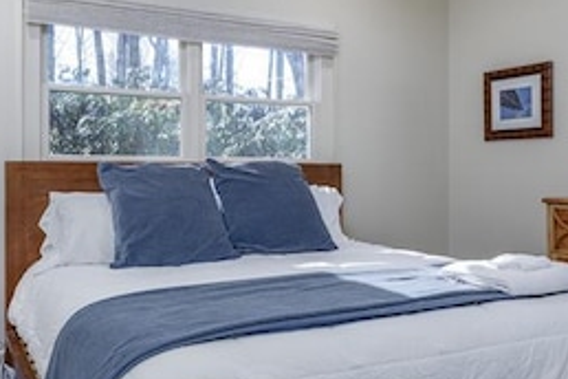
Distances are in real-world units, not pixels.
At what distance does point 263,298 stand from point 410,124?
2.93 meters

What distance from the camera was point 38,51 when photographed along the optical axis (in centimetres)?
328

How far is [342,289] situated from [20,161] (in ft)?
6.37

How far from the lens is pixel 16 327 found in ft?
9.23

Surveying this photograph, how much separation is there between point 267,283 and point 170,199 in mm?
942

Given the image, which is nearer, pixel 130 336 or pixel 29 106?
pixel 130 336

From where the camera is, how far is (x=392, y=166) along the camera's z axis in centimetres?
453

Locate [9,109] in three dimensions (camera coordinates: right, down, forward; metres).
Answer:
(-1.43, -0.42, 3.19)

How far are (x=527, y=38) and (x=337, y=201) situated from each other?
174 centimetres

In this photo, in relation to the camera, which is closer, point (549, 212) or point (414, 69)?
point (549, 212)

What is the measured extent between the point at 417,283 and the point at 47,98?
223 cm

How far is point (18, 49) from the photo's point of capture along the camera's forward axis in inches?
126

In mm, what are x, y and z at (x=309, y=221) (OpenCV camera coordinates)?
(124, 163, 3280)

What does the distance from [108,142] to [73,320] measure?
5.86 ft

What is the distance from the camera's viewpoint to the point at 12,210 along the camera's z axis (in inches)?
123

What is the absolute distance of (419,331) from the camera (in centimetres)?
178

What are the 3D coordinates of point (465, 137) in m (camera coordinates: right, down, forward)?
(1.32, -0.38, 4.68)

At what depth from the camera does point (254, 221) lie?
3157 millimetres

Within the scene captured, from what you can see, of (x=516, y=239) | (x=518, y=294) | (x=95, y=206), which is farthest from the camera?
(x=516, y=239)

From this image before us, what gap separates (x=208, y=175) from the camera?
3.26m

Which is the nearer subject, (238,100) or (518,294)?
(518,294)

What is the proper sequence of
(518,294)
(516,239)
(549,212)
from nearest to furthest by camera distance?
(518,294) < (549,212) < (516,239)

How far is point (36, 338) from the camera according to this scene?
94.1 inches
